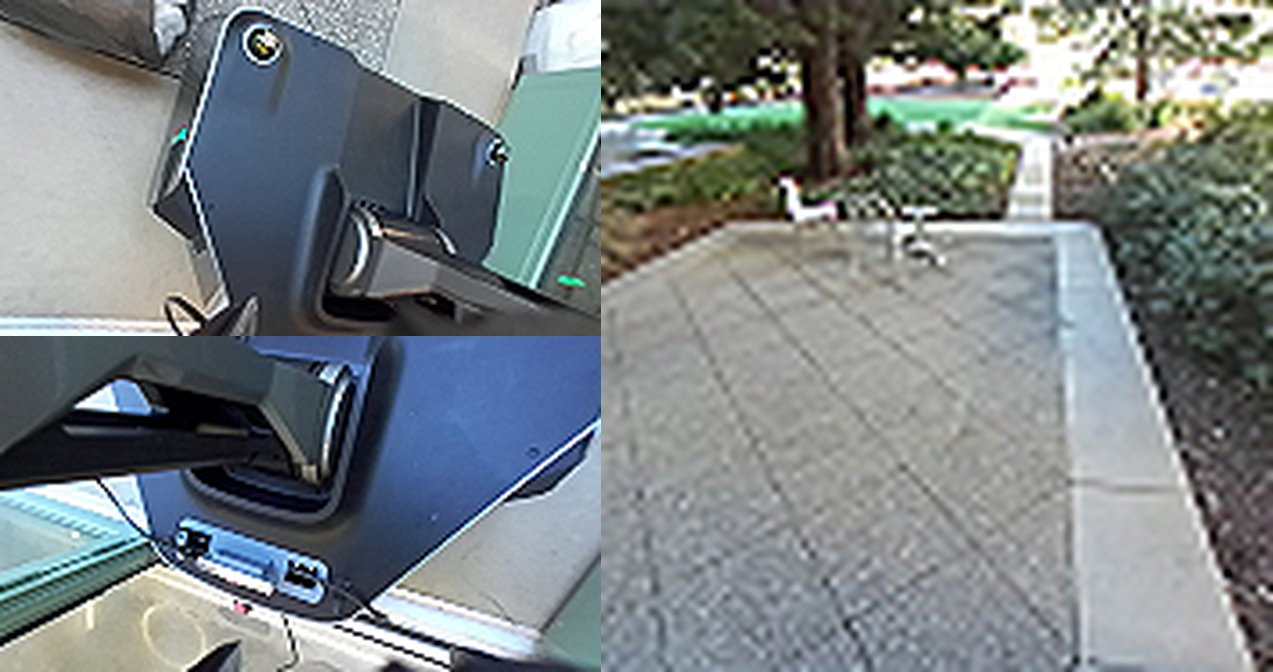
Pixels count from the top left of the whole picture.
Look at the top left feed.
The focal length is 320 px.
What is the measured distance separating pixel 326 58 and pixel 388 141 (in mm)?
200

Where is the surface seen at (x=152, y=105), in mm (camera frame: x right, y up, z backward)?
(-303, 128, -662)

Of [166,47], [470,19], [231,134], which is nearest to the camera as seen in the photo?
[231,134]

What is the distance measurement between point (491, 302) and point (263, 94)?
349 millimetres

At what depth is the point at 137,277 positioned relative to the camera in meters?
0.695

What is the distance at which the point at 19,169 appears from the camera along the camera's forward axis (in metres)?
0.591

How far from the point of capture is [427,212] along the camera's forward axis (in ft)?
1.993

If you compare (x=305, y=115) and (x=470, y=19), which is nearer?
(x=305, y=115)

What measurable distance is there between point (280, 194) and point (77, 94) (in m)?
0.459

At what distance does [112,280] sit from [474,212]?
76.3 cm

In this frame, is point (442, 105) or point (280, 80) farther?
point (442, 105)

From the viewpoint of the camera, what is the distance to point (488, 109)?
1.102m

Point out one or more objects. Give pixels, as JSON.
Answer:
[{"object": "greenish panel", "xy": [527, 169]}]

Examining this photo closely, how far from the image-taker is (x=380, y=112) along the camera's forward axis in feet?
1.948

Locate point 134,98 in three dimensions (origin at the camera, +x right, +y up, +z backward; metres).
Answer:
(-0.332, 0.140, -0.647)

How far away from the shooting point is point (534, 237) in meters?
0.872

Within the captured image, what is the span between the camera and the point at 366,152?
1.880ft

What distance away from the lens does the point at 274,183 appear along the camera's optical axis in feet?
1.460
